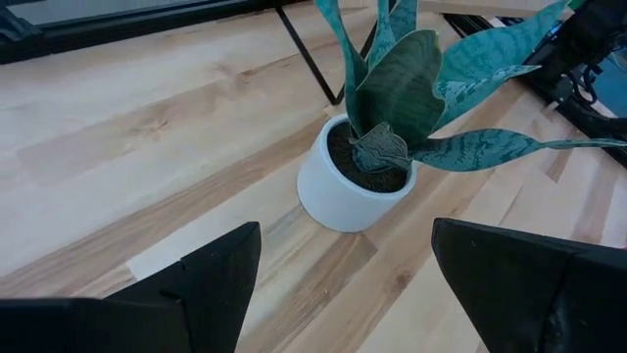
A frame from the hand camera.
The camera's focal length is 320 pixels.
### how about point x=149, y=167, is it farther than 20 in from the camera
no

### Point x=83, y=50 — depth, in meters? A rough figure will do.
0.32

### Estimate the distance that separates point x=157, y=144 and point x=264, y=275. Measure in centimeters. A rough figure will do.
16

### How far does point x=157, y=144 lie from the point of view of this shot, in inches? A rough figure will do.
12

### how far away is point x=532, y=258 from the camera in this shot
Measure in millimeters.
65

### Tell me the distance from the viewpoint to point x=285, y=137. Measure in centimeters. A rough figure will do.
35

